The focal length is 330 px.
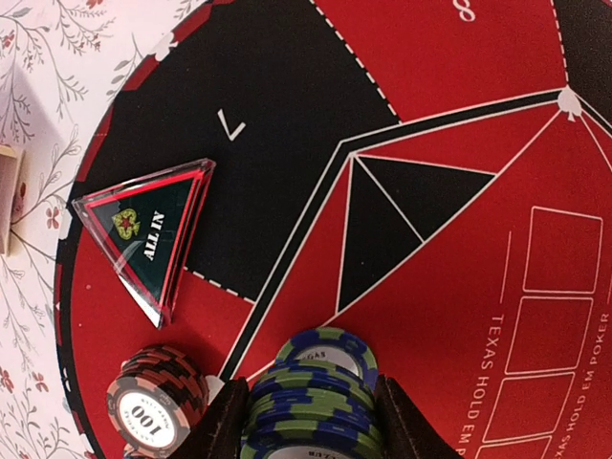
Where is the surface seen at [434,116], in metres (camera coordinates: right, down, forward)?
(0.049, -0.043, 0.114)

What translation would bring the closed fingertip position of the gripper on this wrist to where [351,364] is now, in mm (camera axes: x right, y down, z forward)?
(14, -4, 14)

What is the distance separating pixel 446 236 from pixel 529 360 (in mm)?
71

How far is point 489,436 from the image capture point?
0.372 ft

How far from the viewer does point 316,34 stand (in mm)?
117

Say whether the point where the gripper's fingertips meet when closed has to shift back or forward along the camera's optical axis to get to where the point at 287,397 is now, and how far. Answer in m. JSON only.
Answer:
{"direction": "back", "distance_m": 0.019}

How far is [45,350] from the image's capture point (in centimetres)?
13.3

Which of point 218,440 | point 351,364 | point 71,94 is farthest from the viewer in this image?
point 71,94

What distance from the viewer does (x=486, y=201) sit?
0.371ft

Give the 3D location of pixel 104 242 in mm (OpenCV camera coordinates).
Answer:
(-85, 6, 118)

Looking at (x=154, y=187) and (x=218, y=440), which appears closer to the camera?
(x=218, y=440)

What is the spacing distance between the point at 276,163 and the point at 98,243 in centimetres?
8.2

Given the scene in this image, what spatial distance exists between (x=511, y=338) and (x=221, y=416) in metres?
0.114

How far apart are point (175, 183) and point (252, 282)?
4.8 centimetres

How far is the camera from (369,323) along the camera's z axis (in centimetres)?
11.7

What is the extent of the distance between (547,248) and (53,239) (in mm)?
230

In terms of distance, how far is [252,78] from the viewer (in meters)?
0.119

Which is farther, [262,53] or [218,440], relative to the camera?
[262,53]

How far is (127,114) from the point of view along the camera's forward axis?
0.406ft

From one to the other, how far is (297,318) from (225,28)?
0.124 metres

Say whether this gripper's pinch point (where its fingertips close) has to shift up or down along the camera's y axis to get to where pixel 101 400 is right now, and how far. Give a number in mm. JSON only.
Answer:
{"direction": "down", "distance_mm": 36}

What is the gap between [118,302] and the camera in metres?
0.125

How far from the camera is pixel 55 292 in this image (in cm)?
12.8

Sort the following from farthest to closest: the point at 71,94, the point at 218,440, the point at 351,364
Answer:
the point at 71,94
the point at 351,364
the point at 218,440

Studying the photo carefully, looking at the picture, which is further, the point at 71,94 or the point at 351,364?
the point at 71,94

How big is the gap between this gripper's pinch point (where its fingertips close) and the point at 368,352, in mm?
30

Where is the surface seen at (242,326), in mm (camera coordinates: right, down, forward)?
(-25, 38, 121)
